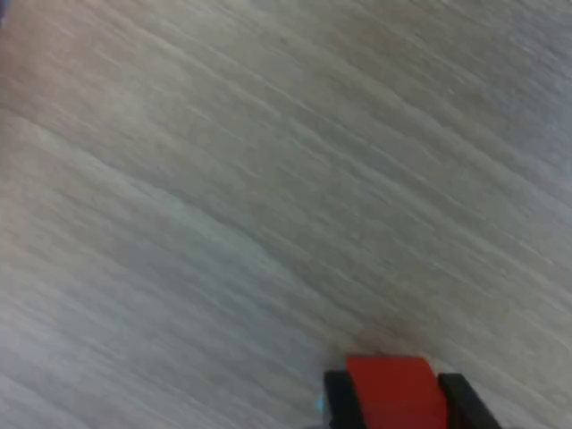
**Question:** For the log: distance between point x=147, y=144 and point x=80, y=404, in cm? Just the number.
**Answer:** 9

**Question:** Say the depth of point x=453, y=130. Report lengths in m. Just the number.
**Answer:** 0.16

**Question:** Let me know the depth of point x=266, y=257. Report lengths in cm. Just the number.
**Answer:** 17

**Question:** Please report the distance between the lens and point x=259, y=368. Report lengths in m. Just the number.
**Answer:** 0.18

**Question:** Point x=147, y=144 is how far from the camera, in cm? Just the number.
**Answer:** 16

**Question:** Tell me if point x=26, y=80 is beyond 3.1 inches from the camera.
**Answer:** Yep.

